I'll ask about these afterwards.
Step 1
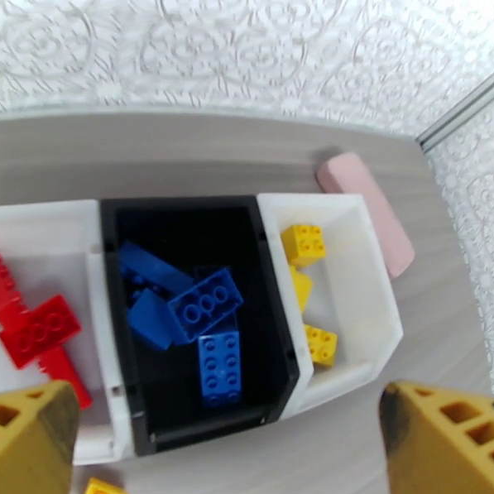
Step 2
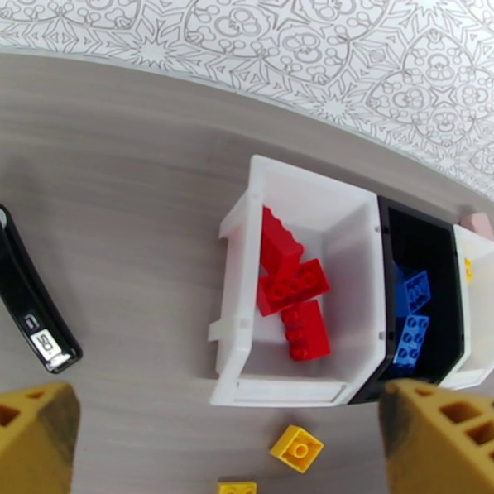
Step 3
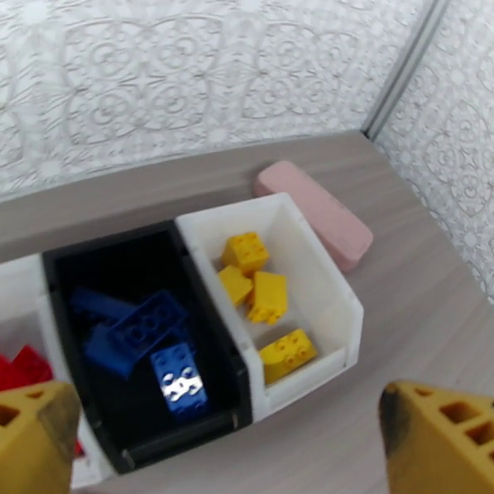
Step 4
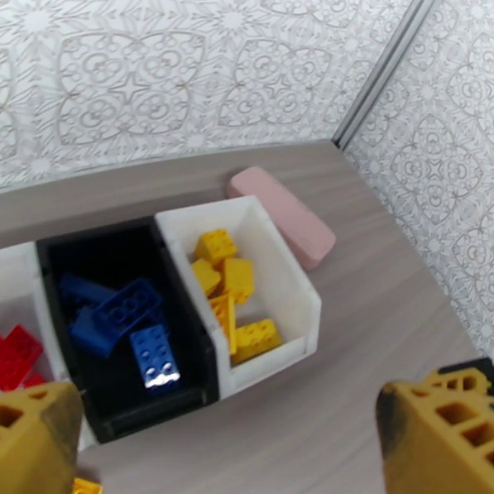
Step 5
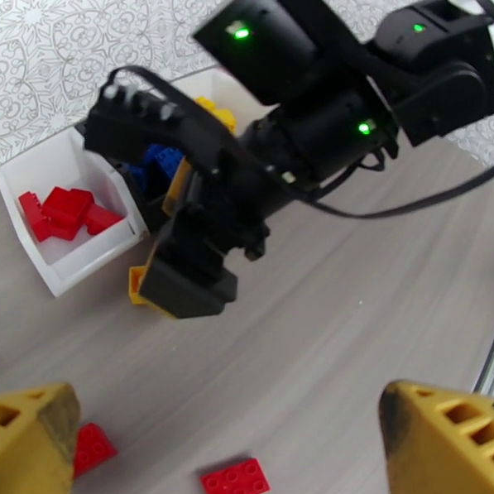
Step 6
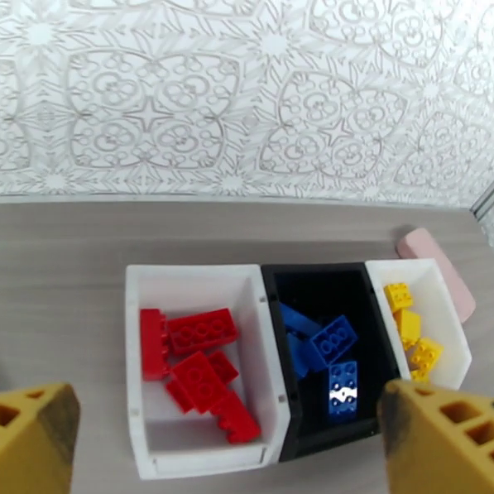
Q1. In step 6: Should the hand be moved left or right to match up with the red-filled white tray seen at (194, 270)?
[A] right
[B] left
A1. [B] left

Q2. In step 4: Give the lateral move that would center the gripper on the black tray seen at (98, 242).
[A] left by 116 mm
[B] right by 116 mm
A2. [A] left by 116 mm

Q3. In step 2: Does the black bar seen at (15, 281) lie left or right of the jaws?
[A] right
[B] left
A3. [B] left

